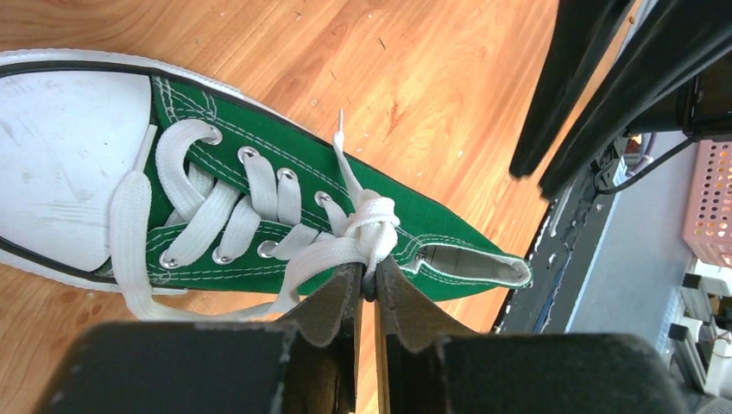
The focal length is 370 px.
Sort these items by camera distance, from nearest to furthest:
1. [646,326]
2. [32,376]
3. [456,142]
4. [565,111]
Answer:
[565,111], [32,376], [456,142], [646,326]

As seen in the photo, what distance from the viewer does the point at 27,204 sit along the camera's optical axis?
110 mm

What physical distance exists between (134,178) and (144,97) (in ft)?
0.10

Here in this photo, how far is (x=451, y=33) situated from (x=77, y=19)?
0.22 metres

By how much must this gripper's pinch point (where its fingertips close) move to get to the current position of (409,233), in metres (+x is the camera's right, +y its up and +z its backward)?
(0.020, 0.006, -0.040)

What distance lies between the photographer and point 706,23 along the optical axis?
0.06 m

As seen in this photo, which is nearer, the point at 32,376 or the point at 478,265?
the point at 32,376

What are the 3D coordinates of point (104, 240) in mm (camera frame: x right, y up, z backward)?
(-88, -10, -121)

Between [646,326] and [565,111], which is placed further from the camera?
[646,326]

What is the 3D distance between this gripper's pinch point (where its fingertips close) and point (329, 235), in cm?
1.9

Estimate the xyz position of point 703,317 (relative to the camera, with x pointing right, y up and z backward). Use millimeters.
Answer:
(679, -220, -756)

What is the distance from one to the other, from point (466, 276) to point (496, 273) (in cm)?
1.8

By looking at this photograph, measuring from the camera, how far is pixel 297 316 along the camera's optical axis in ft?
0.27

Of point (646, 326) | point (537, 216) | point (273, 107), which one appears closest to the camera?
point (273, 107)

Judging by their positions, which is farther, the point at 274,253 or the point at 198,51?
the point at 198,51

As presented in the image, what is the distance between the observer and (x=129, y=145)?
4.92 inches

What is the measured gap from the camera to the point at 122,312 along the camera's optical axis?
0.533ft

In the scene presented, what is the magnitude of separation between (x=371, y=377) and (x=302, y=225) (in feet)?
0.50

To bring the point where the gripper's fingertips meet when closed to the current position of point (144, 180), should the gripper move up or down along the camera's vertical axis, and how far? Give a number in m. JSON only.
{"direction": "up", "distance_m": 0.028}

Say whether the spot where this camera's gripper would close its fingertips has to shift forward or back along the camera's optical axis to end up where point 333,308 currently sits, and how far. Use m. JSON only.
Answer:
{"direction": "back", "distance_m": 0.062}

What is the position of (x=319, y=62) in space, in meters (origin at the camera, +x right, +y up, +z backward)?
(-0.030, 0.084, -0.211)

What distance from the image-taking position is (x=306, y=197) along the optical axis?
0.16 meters

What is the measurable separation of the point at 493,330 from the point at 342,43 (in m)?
0.27

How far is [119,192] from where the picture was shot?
0.12 m

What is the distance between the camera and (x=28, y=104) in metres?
0.11

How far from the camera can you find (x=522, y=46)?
33.2 centimetres

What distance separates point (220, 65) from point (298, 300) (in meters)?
0.12
